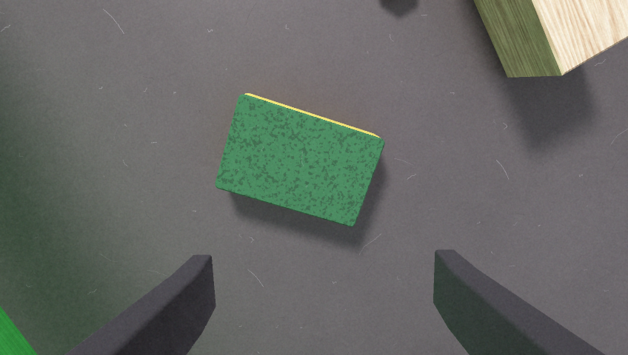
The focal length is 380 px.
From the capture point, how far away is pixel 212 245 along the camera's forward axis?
11.79 inches

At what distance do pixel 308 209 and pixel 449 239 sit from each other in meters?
0.13

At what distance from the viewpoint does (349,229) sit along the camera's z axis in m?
0.30

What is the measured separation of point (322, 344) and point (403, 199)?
0.14 m

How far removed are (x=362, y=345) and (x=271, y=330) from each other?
0.08 metres

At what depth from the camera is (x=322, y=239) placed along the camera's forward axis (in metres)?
0.30

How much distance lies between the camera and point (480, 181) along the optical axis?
0.30 meters

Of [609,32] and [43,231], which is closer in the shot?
[609,32]

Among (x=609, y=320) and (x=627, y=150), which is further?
(x=609, y=320)

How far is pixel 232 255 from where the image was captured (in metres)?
0.30

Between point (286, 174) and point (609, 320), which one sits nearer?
point (286, 174)

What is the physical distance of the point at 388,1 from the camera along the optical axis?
0.26 metres

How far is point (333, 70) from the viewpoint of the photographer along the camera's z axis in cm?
27.2

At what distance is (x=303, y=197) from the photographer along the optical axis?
26.1cm

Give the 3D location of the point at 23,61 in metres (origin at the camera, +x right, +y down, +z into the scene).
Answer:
(-0.201, -0.081, 0.260)

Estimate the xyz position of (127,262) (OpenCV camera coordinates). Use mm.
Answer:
(-148, 67, 299)

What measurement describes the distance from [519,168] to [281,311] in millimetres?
225
